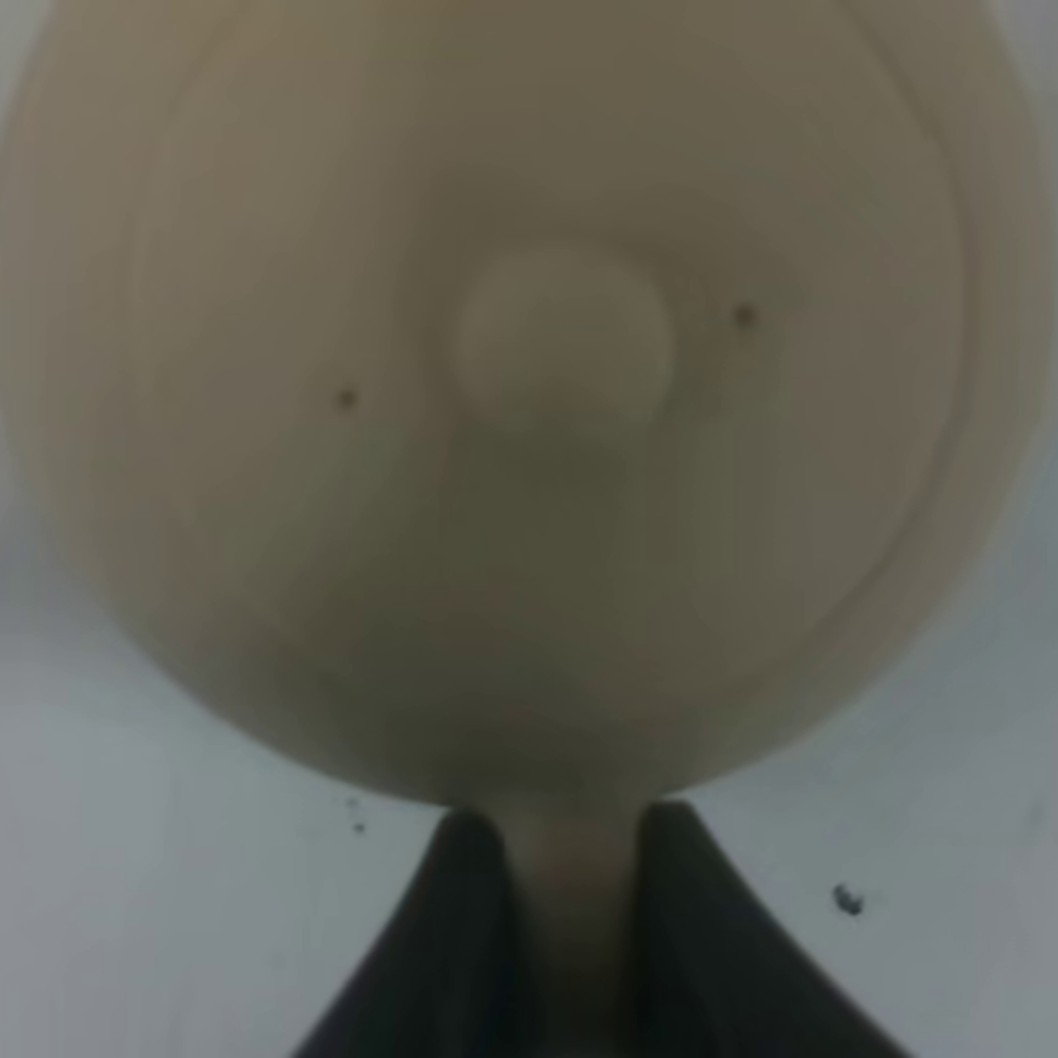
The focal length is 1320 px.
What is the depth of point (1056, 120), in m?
0.15
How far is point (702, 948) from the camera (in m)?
0.09
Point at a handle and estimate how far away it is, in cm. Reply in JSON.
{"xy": [567, 926], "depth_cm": 10.7}
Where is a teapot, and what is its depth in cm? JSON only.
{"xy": [527, 397], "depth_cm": 14.6}
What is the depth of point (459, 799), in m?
0.16
